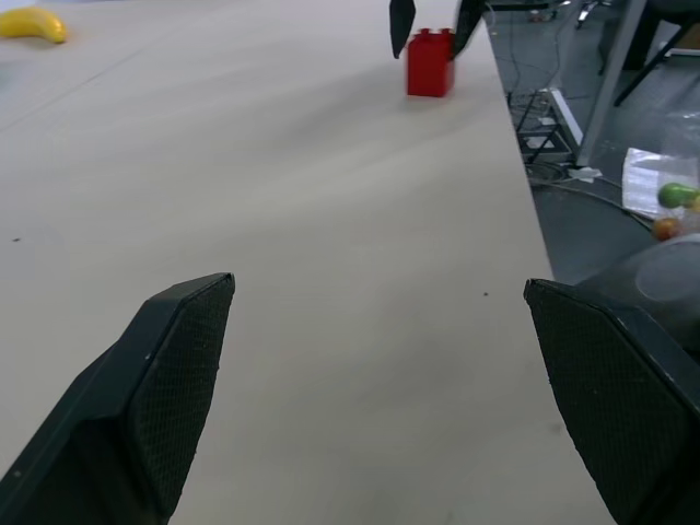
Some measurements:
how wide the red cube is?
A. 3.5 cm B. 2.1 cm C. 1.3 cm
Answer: A
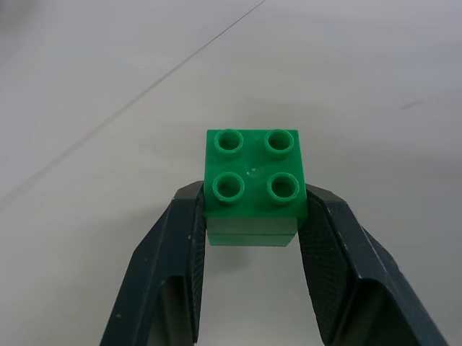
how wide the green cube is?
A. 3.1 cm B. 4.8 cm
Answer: A
